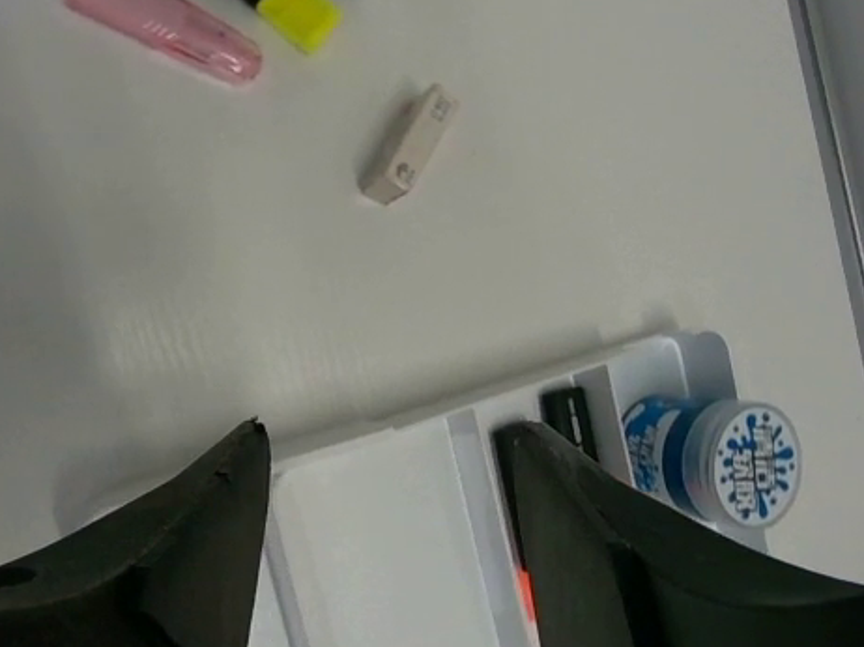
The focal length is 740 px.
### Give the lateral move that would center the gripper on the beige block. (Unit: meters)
0.006 m right or so.

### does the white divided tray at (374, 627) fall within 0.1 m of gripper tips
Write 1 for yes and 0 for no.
0

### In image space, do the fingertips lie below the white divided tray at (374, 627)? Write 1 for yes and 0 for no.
0.

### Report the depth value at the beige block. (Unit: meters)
About 0.339 m from the camera.

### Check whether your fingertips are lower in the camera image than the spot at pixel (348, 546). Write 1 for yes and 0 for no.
0.

